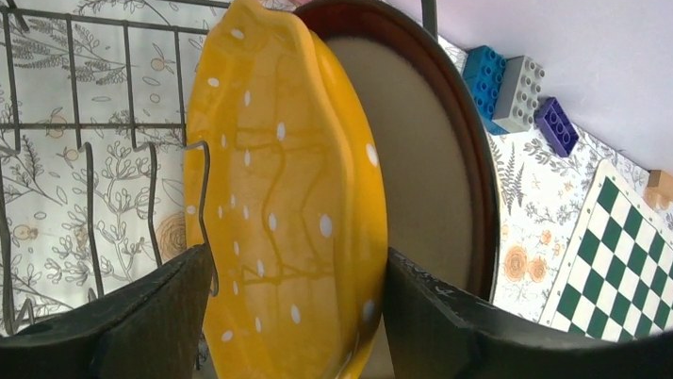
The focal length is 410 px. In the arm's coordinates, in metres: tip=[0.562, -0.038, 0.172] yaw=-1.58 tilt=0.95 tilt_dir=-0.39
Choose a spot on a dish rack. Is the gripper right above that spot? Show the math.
Dish rack: at (4, 14)
Spot straight below the gripper: (290, 253)
Offset right in the picture ≈ -0.110 m
Offset up in the picture ≈ 0.127 m
Picture right, in the arm's axes = (cos(yaw), sin(yaw)) = (cos(-1.58), sin(-1.58)) = (-0.009, -1.000)
Picture up, in the arm's axes = (-sin(yaw), cos(yaw)) = (1.000, -0.009)
Move = offset right × picture right + offset up × picture up = -0.110 × (-0.009, -1.000) + 0.127 × (1.000, -0.009) = (0.128, 0.109) m
New position = tip + move = (0.562, -0.038) + (0.128, 0.109) = (0.690, 0.071) m
Length of the move = √(0.128² + 0.109²) = 0.168 m
Lined up (within 0.02 m)? 0.168 ≥ 0.02, so no
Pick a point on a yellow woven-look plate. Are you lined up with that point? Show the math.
Yellow woven-look plate: at (295, 200)
Spot straight below the gripper: (290, 253)
Offset right in the picture ≈ 0.001 m
Offset up in the picture ≈ 0.020 m
Picture right, in the arm's axes = (cos(yaw), sin(yaw)) = (cos(-1.58), sin(-1.58)) = (-0.009, -1.000)
Picture up, in the arm's axes = (-sin(yaw), cos(yaw)) = (1.000, -0.009)
Move = offset right × picture right + offset up × picture up = 0.001 × (-0.009, -1.000) + 0.020 × (1.000, -0.009) = (0.020, -0.001) m
New position = tip + move = (0.562, -0.038) + (0.020, -0.001) = (0.582, -0.039) m
Length of the move = √(0.020² + (-0.001)²) = 0.02002 m
Lined up (within 0.02 m)? 0.02002 ≥ 0.02, so no
